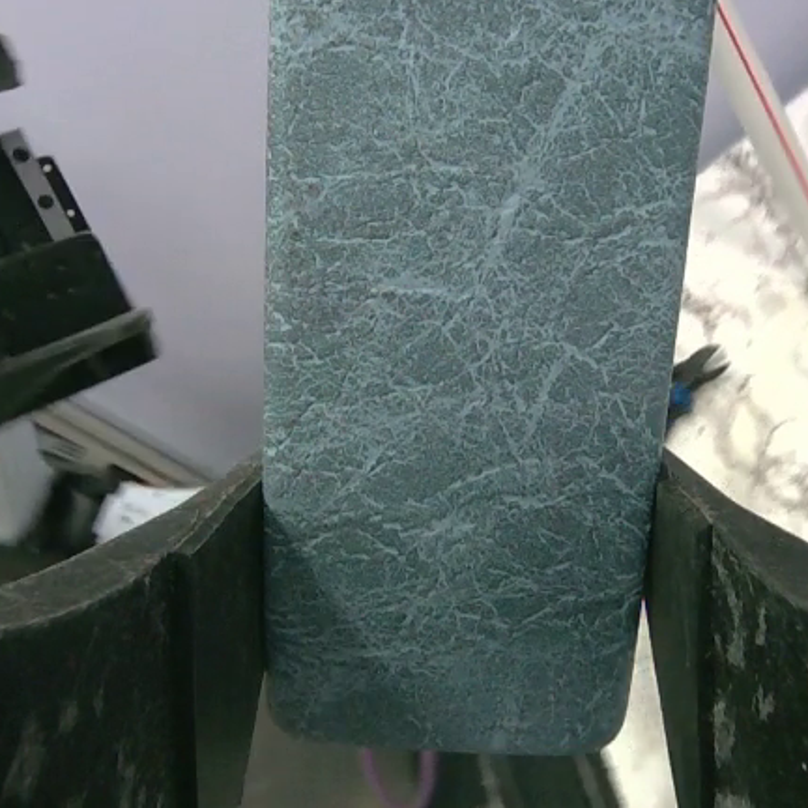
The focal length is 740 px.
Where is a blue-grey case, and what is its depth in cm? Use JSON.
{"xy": [489, 77], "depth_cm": 10.3}
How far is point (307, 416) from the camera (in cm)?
11.1
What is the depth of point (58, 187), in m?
0.308
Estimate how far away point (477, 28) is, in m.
0.102
